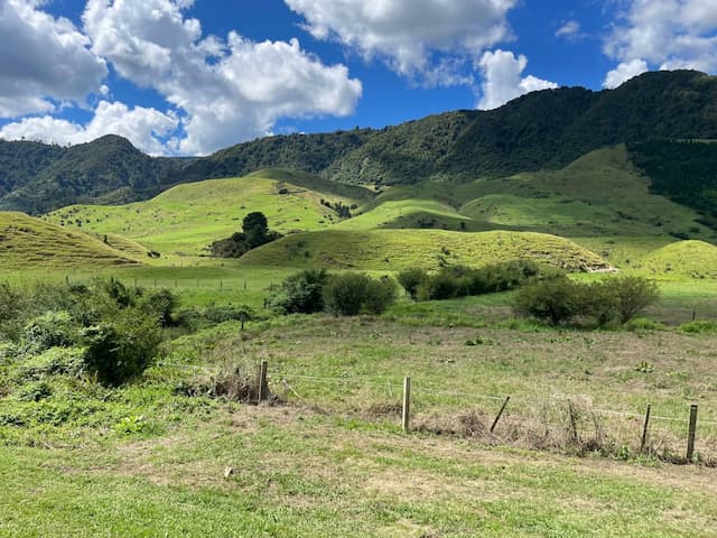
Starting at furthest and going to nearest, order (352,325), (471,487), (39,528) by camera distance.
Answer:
(352,325) > (471,487) > (39,528)

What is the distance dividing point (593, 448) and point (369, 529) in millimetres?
7487

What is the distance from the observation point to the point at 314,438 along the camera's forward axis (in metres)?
12.4

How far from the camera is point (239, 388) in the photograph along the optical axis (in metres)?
16.0

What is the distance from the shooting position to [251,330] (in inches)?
1484

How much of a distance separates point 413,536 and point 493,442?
19.2ft

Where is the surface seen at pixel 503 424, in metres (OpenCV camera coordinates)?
(4.03, 4.31, 13.50)

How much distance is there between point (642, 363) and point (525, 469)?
1738cm

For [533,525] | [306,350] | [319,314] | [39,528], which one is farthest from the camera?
[319,314]

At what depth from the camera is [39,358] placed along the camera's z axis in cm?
1697

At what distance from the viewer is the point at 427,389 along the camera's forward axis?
17.4m

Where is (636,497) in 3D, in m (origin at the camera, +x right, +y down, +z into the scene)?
(5.42, 4.44, 9.47)

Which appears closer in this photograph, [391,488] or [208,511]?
[208,511]

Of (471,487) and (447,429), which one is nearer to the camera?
(471,487)

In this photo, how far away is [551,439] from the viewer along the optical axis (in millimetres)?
12758

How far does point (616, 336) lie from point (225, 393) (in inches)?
1148

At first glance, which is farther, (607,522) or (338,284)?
(338,284)

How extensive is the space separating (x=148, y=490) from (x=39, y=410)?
654cm

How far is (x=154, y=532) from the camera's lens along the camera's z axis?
23.1 ft

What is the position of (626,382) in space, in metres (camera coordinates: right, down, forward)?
(11.79, 5.00, 21.36)

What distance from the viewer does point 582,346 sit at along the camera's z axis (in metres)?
30.6

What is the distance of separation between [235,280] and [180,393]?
195 feet

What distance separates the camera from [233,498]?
8.85 m
